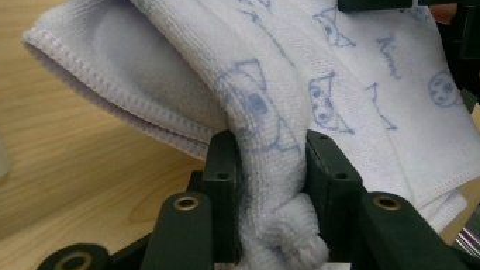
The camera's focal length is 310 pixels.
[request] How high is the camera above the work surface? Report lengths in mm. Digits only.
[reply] 168
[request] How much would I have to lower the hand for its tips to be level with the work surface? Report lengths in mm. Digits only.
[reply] 80
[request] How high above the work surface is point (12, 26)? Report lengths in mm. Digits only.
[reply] 0
